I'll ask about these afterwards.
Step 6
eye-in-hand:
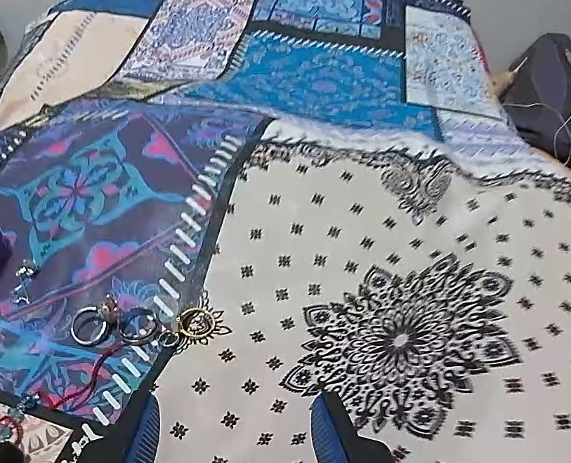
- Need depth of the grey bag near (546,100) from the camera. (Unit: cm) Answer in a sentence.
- Looking through the camera, the grey bag near (546,100) is about 110.8 centimeters away.
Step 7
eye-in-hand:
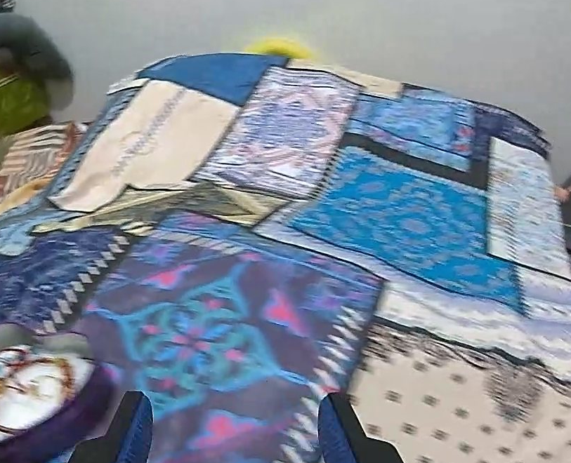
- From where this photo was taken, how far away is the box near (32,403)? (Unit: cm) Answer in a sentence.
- The photo places the box near (32,403) at a depth of 20.5 centimeters.
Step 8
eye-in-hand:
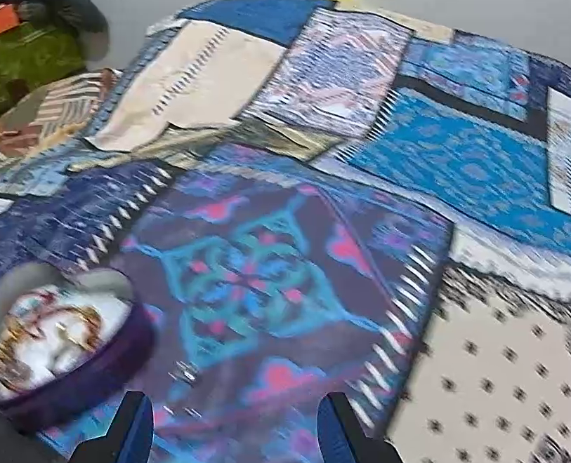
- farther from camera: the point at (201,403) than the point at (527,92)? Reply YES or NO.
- NO
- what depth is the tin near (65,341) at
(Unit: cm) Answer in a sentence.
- The photo places the tin near (65,341) at a depth of 19.7 centimeters.
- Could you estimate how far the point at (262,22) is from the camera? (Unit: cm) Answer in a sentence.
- The depth of the point at (262,22) is 65.1 centimeters.
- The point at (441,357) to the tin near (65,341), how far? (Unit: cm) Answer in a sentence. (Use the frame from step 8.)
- The 3D distance between the point at (441,357) and the tin near (65,341) comes to 19.5 centimeters.
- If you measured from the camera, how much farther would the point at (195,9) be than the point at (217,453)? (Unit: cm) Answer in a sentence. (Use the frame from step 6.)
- Depth-wise, the point at (195,9) exceeds the point at (217,453) by 48.2 centimeters.
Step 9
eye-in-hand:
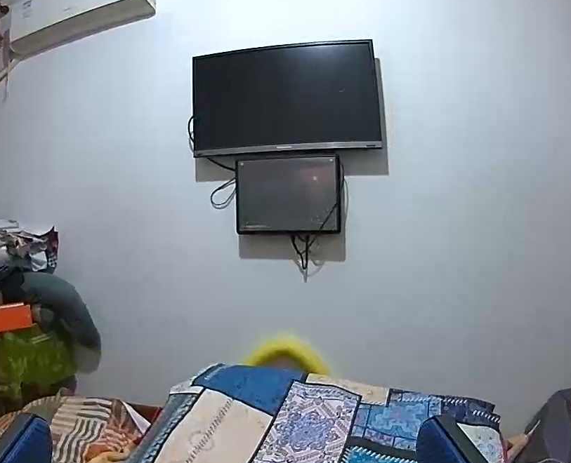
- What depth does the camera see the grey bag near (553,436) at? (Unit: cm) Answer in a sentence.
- The grey bag near (553,436) lies at roughly 124.9 centimeters from the camera.
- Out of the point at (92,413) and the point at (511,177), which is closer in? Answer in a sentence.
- Of the point at (511,177) and the point at (92,413), the one nearer the lens is the point at (92,413).
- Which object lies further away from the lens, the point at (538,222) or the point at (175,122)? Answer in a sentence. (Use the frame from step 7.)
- Of the two, the point at (538,222) and the point at (175,122), the farther is the point at (175,122).
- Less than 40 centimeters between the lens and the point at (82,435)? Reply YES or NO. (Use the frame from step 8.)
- YES
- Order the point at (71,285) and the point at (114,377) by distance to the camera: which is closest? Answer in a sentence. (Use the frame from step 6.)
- Between the point at (114,377) and the point at (71,285), the nearer to the camera turns out to be the point at (114,377).
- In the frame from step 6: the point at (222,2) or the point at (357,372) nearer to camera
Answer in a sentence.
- Of the point at (222,2) and the point at (357,372), nearest the camera position is the point at (357,372).
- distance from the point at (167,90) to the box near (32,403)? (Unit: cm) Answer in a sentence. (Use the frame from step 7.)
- The Euclidean distance from the point at (167,90) to the box near (32,403) measures 57.4 centimeters.
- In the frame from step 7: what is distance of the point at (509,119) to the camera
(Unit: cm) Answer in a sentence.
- The point at (509,119) is at a depth of 65.4 centimeters.
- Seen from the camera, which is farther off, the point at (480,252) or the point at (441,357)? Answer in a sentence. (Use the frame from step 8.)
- Depth comparison of the point at (480,252) and the point at (441,357): the farther is the point at (480,252).
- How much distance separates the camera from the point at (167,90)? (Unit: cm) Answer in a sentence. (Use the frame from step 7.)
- From the lens, the point at (167,90) is about 67.2 centimeters away.
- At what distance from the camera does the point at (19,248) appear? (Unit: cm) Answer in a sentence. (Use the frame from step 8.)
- From where the picture was taken, the point at (19,248) is about 28.0 centimeters away.
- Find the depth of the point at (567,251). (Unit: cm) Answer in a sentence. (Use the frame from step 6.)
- The photo places the point at (567,251) at a depth of 18.2 centimeters.
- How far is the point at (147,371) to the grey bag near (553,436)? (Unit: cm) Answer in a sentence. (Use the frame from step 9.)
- From the point at (147,371) to the grey bag near (553,436) it is 172.1 centimeters.
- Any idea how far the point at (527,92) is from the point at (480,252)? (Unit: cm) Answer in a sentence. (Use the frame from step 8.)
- The vector from the point at (527,92) to the point at (480,252) has a length of 42.1 centimeters.
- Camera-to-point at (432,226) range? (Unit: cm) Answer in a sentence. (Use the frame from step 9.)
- Relative to the camera, the point at (432,226) sits at a depth of 157.0 centimeters.
